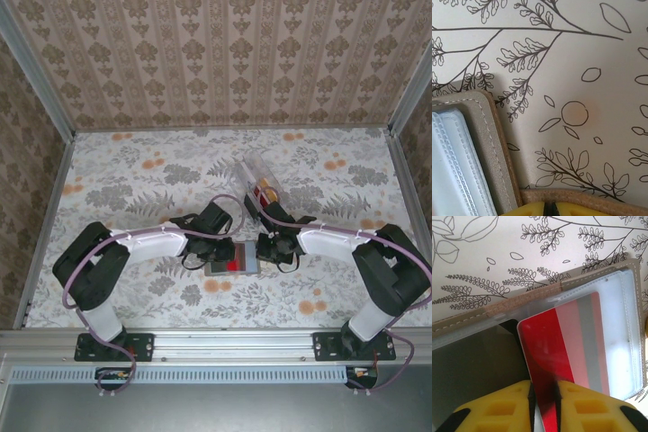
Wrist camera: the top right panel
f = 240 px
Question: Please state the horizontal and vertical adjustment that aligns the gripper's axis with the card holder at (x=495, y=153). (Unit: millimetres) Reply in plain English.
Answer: That's 20 millimeters left and 24 millimeters up.

